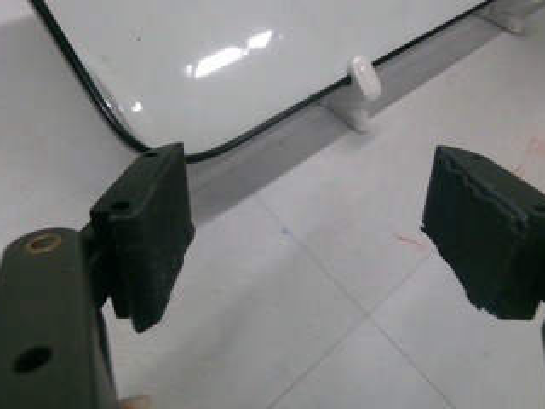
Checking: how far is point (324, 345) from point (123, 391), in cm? Approximately 7.2 cm.
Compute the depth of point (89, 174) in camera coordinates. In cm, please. Approximately 17.9 cm.
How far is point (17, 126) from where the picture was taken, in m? Approximately 0.193 m.
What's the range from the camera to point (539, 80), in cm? Approximately 24.0 cm.
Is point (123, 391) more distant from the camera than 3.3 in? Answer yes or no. Yes.
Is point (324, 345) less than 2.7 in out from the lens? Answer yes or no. No.
